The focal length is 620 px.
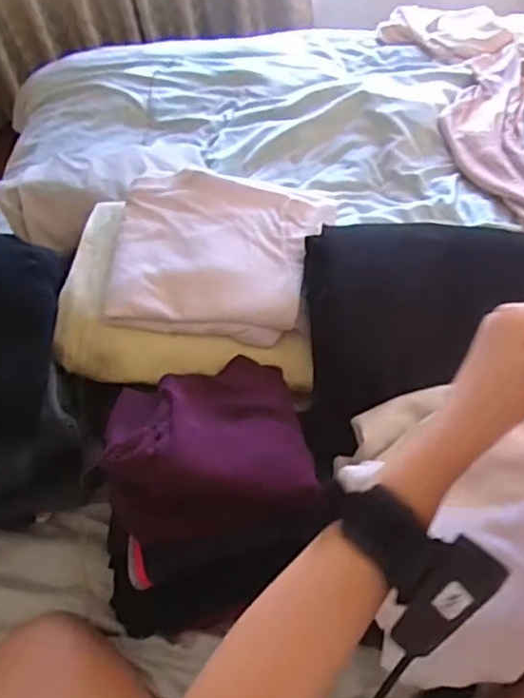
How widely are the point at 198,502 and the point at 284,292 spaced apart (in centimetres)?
22.1

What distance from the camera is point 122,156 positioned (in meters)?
0.816

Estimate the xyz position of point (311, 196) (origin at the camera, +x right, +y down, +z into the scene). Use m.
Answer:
(0.056, -0.171, 0.693)

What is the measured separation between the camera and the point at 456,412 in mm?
352

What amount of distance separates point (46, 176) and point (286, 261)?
33.7cm

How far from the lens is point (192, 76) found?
3.928ft

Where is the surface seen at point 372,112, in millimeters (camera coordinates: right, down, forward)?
(184, -393, 1024)

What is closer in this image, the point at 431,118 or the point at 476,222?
the point at 476,222

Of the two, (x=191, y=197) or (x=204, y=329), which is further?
(x=191, y=197)

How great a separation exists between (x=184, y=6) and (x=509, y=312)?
73.71 inches

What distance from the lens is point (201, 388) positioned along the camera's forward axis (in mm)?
563

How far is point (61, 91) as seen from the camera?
1.248m

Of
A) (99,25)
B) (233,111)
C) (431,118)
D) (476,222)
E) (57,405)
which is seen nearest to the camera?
(57,405)

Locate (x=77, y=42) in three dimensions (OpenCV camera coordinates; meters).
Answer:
(-0.563, -0.939, 1.939)

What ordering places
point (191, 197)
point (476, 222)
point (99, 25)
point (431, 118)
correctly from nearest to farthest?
point (191, 197) < point (476, 222) < point (431, 118) < point (99, 25)

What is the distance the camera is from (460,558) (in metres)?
0.335

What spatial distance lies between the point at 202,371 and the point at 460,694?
37.5cm

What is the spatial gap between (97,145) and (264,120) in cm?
29.9

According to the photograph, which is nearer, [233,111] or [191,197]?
[191,197]

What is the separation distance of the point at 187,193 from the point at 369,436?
322 mm

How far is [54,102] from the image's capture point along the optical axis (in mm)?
1240

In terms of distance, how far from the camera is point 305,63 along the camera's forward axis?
121.9 cm

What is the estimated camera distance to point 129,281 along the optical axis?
23.52 inches
